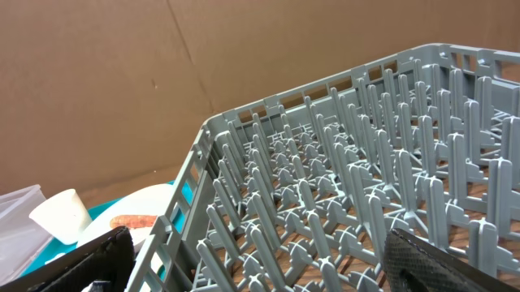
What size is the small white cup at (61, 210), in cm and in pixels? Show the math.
True span ≈ 8.9 cm
Edge pixels: (47, 199), (84, 229)
Apparent span = √((84 − 47)² + (229 − 199)²) = 48 px
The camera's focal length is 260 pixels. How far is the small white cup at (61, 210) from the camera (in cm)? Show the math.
Depth = focal length × true span ÷ apparent span = 260 × 8.9 ÷ 48 = 48.2 cm
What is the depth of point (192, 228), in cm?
33.8
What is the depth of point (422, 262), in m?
0.07
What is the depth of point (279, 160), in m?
0.47
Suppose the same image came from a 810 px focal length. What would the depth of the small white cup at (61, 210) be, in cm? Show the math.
Depth = focal length × true span ÷ apparent span = 810 × 8.9 ÷ 48 = 150.2 cm
